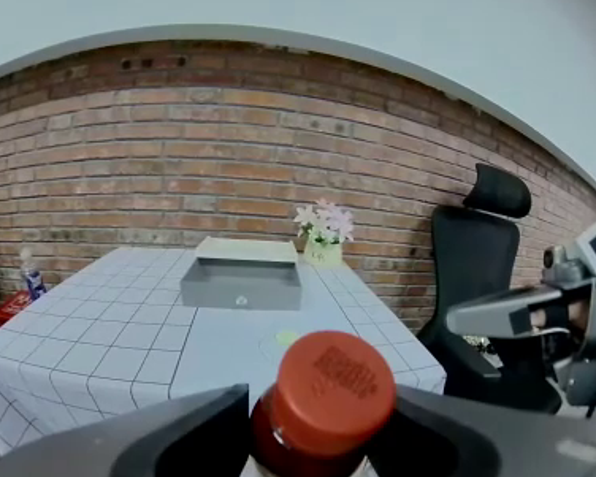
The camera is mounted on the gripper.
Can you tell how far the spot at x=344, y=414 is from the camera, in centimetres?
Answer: 6.4cm
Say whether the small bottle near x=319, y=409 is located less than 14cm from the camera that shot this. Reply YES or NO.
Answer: YES
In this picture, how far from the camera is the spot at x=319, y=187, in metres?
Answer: 0.828m
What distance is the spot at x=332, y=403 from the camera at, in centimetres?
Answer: 6.6cm
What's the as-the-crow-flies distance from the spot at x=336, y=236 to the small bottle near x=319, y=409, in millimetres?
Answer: 651mm
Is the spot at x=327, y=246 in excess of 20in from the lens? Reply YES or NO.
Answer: YES
